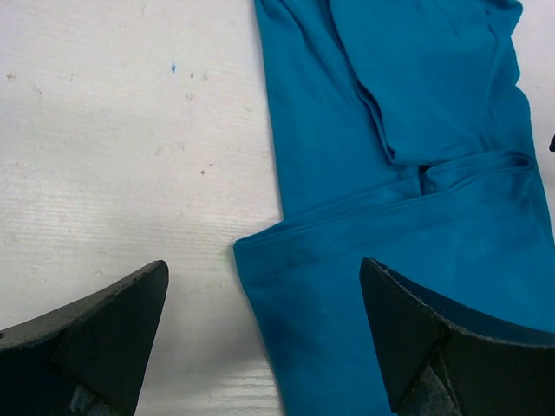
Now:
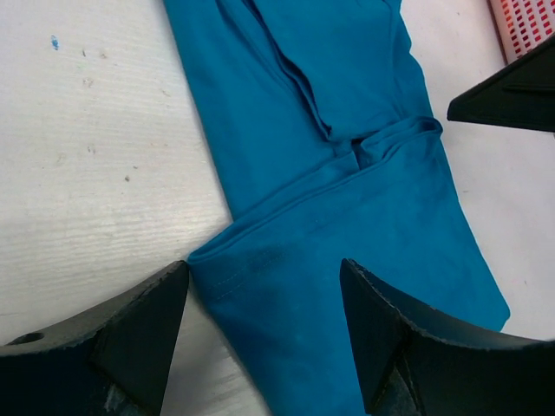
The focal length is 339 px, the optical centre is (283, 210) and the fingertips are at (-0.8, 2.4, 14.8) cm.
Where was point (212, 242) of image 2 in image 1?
[257, 234]
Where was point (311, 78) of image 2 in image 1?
[383, 104]
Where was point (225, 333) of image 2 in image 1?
[255, 314]
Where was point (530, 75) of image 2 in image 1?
out of view
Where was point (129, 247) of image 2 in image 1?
[193, 225]
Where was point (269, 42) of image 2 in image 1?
[348, 70]
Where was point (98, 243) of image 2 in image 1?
[171, 216]
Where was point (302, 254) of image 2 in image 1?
[341, 263]
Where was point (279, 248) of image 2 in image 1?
[318, 253]
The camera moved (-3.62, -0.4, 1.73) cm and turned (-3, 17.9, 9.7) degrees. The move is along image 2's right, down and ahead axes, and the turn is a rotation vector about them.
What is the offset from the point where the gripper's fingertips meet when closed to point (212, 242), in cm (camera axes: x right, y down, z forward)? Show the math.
Same point in image 1: (257, 234)
Lens distortion: small
With the camera's turn undone = (257, 234) rotated by (3, -17.9, -9.7) degrees = (148, 231)
Parallax in x = 148 - 212 = -64 px
Pixels from centre = 148 - 283 = -135 px
Depth = (focal length * move right - pixels from centre * move ahead) / parallax = (339 * (-3.62) - (-135) * 1.73) / (-64) = (-1227.18 - (-233.55)) / (-64) = -993.63 / (-64) = 15.5 cm
Right of the camera = (x - centre x) * depth / focal length = (212 - 283) * 15.5 / 339 = -3.2 cm
Down from the camera = (y - centre y) * depth / focal length = (242 - 210) * 15.5 / 339 = 1.5 cm
Offset = (right, down, depth) - fingertips = (-3.2, 1.5, 15.5) - (-0.8, 2.4, 14.8) = (-2.4, -0.9, 0.7) cm
Between the fingers? maybe
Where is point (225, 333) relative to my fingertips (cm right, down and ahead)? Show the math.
Same point in image 1: (255, 314)
Lens distortion: small
With the camera's turn undone = (255, 314) rotated by (3, -17.9, -9.7) degrees = (162, 314)
Parallax in x = 162 - 225 = -63 px
Pixels from centre = 162 - 283 = -121 px
Depth = (focal length * move right - pixels from centre * move ahead) / parallax = (339 * (-3.62) - (-121) * 1.73) / (-63) = (-1227.18 - (-209.33)) / (-63) = -1017.85 / (-63) = 16.2 cm
Right of the camera = (x - centre x) * depth / focal length = (225 - 283) * 16.2 / 339 = -2.8 cm
Down from the camera = (y - centre y) * depth / focal length = (333 - 210) * 16.2 / 339 = 5.9 cm
Offset = (right, down, depth) - fingertips = (-2.8, 5.9, 16.2) - (-0.8, 2.4, 14.8) = (-2.0, 3.5, 1.4) cm
Between the fingers? no
